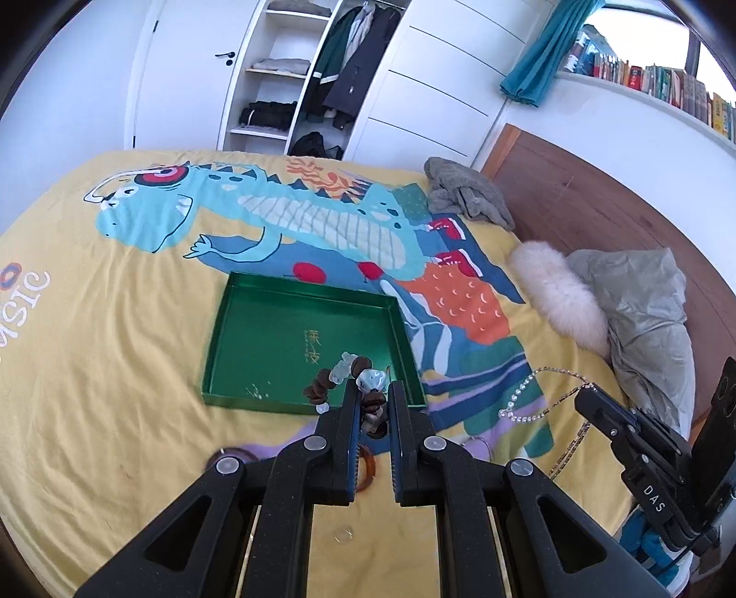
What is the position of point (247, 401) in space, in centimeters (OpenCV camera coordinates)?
(-15.1, 10.4, 30.1)

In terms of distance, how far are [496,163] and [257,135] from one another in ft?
4.243

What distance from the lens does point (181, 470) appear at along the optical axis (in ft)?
0.764

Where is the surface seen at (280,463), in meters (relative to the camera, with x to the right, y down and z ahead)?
(-0.025, 0.040, 0.065)

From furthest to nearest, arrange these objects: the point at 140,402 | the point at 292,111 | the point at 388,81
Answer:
the point at 292,111
the point at 388,81
the point at 140,402

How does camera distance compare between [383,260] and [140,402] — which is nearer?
[140,402]

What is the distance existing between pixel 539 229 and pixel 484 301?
24.81 inches

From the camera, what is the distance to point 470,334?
0.539m

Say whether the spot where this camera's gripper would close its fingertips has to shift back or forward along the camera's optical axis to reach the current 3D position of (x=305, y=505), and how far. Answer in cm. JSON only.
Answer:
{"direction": "back", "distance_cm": 7.7}

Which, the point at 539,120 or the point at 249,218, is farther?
the point at 539,120

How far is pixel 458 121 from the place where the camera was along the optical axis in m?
1.283

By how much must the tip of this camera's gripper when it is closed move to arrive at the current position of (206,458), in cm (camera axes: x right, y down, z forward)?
(-19.5, 13.5, 12.6)

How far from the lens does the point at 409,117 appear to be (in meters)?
1.256

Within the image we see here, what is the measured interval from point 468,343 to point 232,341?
1.363ft

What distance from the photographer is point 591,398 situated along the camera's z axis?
143 millimetres

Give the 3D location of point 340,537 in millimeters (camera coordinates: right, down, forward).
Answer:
(-39, 257, 248)

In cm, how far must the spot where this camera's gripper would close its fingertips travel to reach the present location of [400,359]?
34.2

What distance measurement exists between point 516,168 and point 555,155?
0.799 ft

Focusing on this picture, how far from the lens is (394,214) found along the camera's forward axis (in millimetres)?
863

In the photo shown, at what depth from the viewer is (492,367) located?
49.5 centimetres

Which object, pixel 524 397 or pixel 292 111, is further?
pixel 292 111

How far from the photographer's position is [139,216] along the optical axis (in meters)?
0.461

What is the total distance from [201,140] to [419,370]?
2231mm

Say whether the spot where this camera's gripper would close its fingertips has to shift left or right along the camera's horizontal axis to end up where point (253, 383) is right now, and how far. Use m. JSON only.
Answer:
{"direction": "left", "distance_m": 0.160}

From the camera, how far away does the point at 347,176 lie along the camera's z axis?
0.997 meters

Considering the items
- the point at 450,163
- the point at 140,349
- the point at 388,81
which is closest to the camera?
the point at 140,349

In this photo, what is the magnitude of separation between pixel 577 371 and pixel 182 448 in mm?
636
